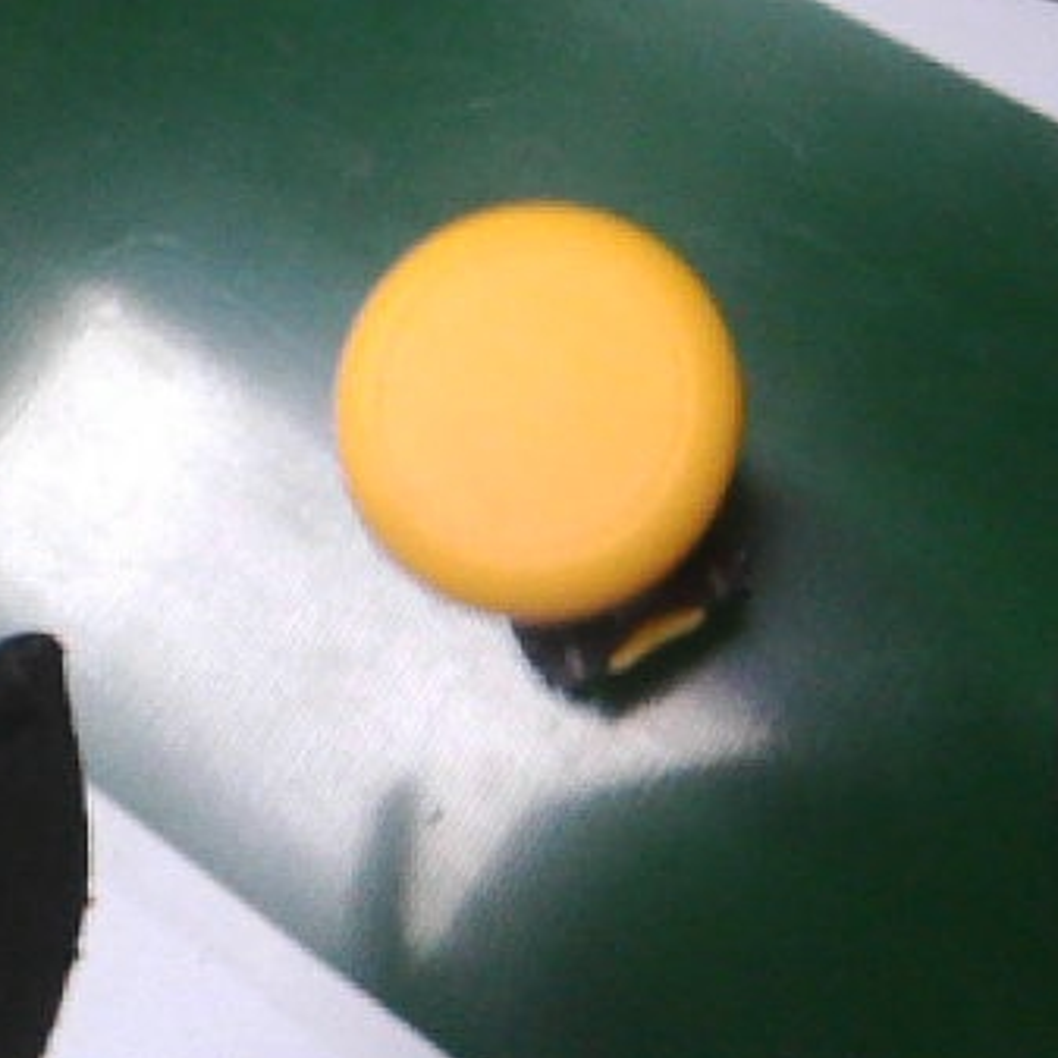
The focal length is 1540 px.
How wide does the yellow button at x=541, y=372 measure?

3.9 cm wide.

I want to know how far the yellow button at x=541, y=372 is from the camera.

That's 14.5 cm.

